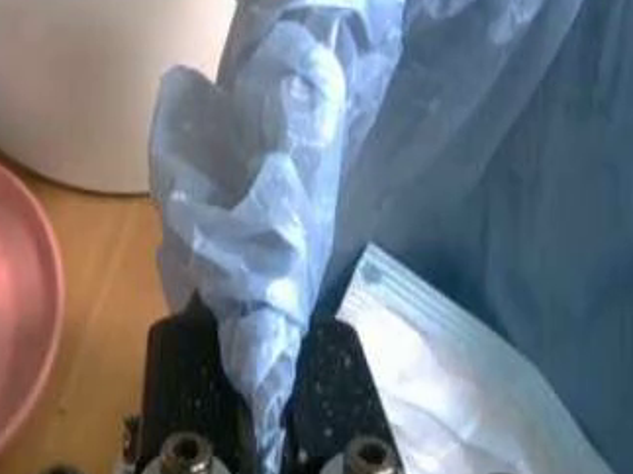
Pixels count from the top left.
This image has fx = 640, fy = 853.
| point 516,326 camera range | 10.7 in |
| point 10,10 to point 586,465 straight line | 14.9 in |
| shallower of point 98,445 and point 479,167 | point 479,167 |
